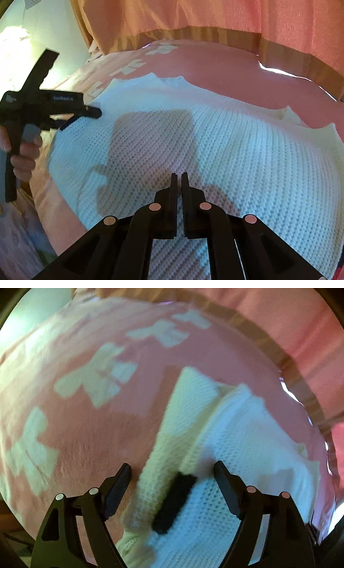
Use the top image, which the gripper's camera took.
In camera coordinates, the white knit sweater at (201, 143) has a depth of 5.5 inches.
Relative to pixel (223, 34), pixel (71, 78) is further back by 8.1 inches.
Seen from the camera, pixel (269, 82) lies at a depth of 9.8 inches.
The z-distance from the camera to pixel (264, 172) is 4.3 inches.
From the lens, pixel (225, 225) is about 2.4 inches away.
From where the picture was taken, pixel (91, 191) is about 5.3 inches away.
